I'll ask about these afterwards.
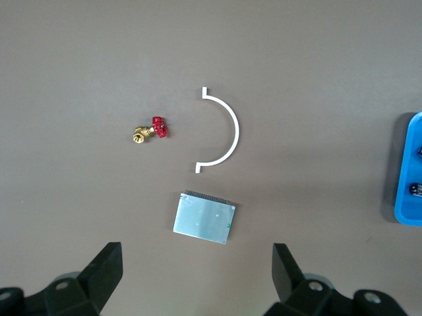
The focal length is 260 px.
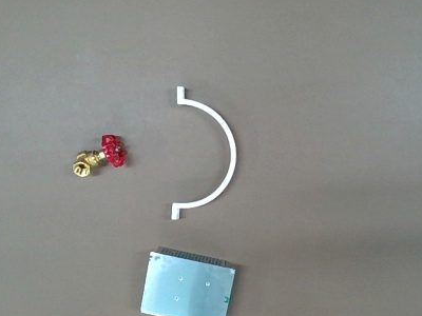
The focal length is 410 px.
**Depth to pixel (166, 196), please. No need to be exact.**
about 25 in

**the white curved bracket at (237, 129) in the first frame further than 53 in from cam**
no

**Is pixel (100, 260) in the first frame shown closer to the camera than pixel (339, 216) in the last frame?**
yes

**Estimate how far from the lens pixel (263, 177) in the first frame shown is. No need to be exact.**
about 24 in

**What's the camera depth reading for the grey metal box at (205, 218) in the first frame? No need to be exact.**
about 24 in

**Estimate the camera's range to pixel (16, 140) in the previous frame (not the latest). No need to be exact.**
about 25 in

